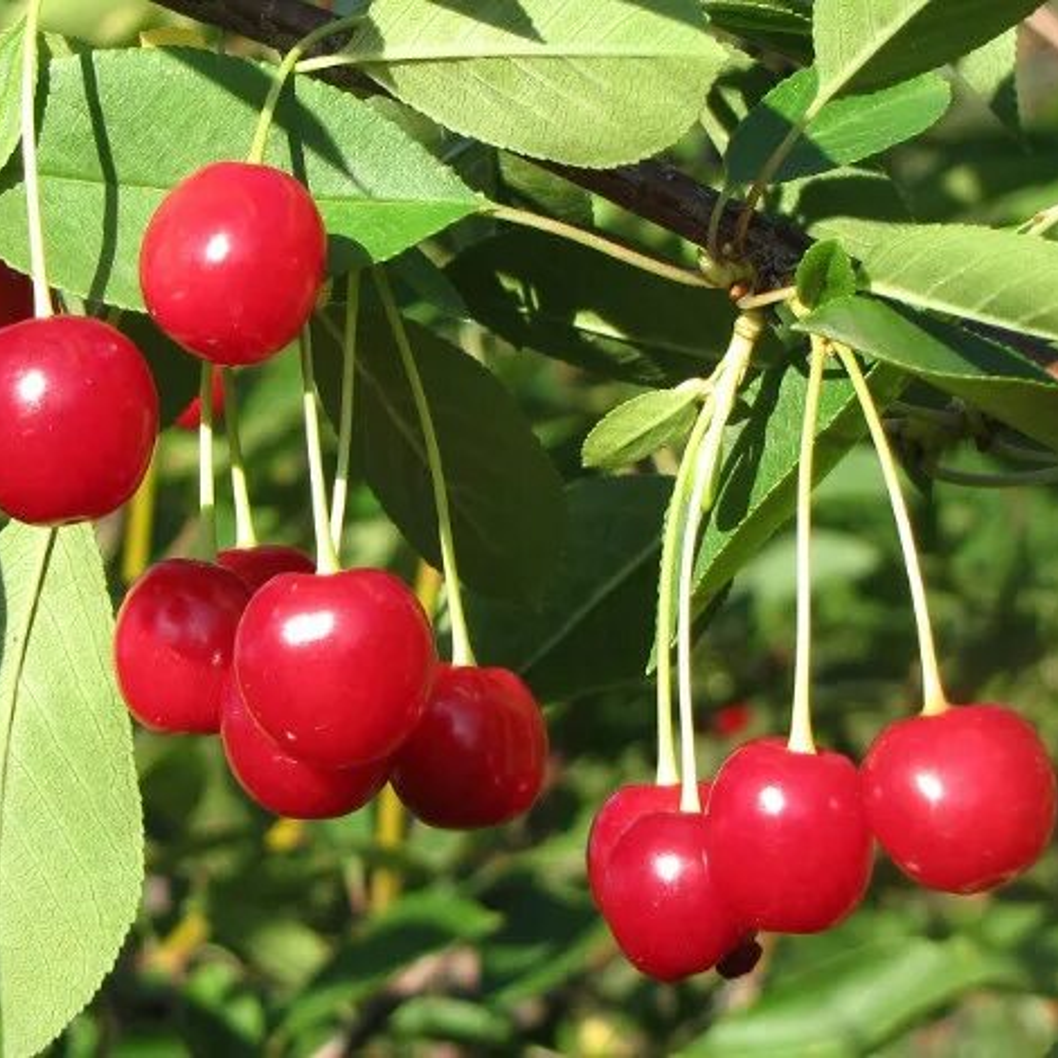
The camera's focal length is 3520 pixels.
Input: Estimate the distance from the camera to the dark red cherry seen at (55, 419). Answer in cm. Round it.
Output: 33 centimeters.
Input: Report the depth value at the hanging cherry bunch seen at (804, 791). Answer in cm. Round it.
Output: 34 centimeters.
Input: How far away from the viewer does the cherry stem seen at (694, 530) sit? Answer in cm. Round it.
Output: 35 centimeters.
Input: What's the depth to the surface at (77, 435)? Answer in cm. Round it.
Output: 33 centimeters.
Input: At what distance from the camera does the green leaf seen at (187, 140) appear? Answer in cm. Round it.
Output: 36 centimeters.
